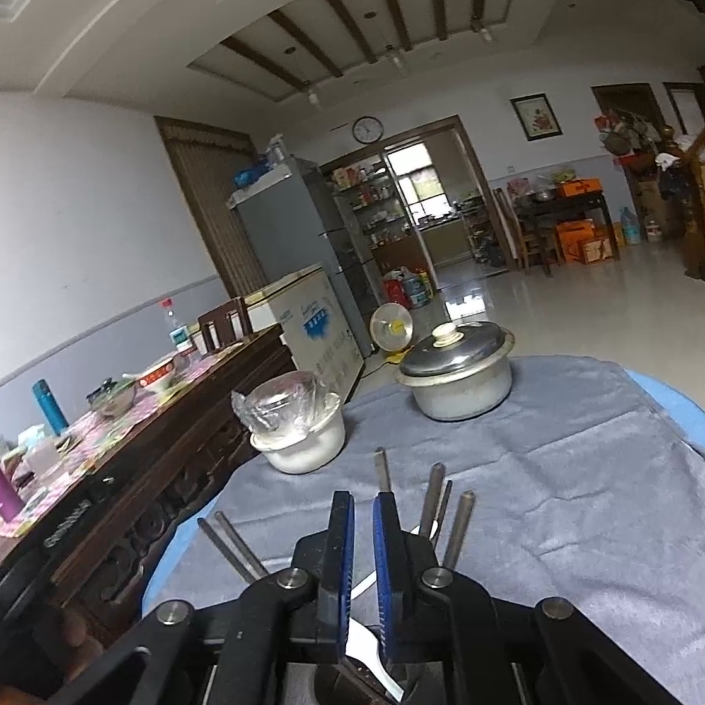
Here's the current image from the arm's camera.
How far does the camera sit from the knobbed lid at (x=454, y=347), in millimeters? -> Somewhere near 618 millimeters.
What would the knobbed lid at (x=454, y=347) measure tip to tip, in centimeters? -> Maybe 18.8 centimeters.
